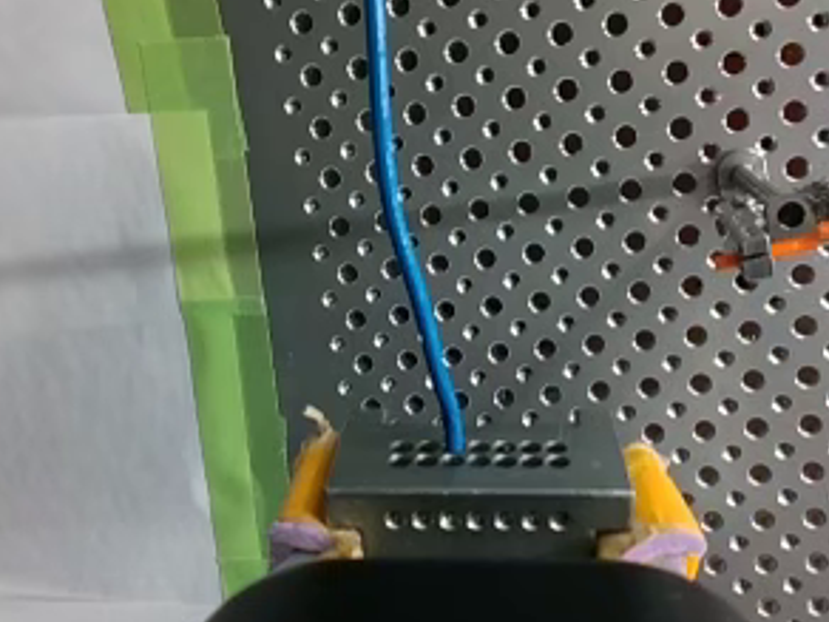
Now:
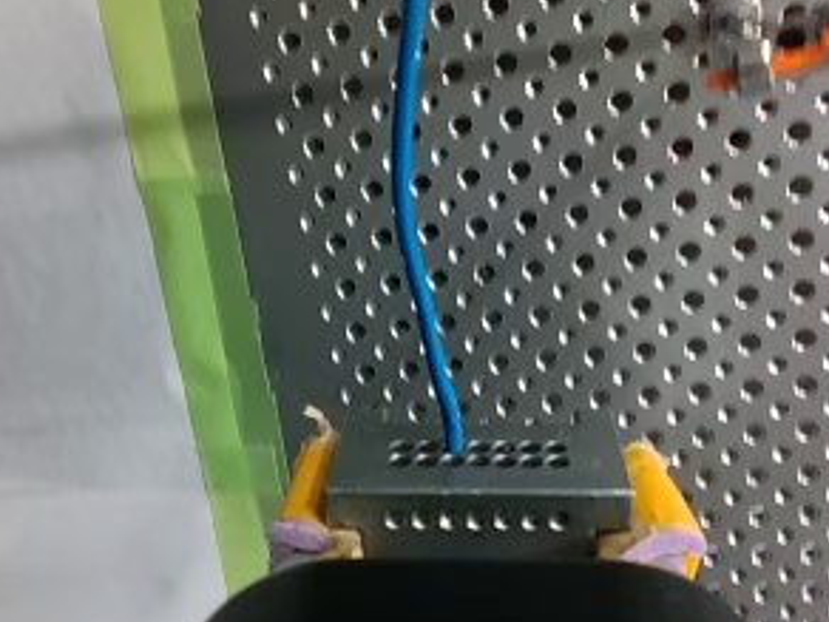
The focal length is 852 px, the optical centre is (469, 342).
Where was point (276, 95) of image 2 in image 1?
[315, 227]
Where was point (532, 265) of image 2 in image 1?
[549, 390]
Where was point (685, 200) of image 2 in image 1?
[696, 333]
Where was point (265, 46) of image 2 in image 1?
[307, 183]
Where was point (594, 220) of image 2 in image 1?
[610, 349]
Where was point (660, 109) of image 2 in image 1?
[671, 249]
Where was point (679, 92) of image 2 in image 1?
[689, 235]
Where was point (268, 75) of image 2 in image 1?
[308, 209]
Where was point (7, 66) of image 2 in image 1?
[64, 194]
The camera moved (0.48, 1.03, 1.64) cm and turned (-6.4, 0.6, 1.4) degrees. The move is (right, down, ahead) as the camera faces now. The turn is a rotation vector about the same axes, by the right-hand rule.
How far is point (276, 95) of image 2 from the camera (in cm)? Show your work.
Same point in image 1: (315, 227)
Lens distortion: small
Corrected for the turn = (315, 227) rotated by (6.4, -0.6, -1.4) degrees = (298, 132)
Shift in y = 132 - 95 = 37 px
Pixels from centre = 132 - 342 = -210 px
Depth = (focal length * move down - pixels from centre * move ahead) / shift = (852 * 1.03 - (-210) * 1.64) / 37 = (877.56 - (-344.4)) / 37 = 1221.96 / 37 = 33.0 cm
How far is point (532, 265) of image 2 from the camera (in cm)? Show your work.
Same point in image 1: (549, 390)
Lens distortion: small
Corrected for the turn = (549, 390) rotated by (6.4, -0.6, -1.4) degrees = (540, 293)
Shift in y = 293 - 265 = 28 px
Pixels from centre = 293 - 342 = -49 px
Depth = (focal length * move down - pixels from centre * move ahead) / shift = (852 * 1.03 - (-49) * 1.64) / 28 = (877.56 - (-80.36)) / 28 = 957.92 / 28 = 34.2 cm
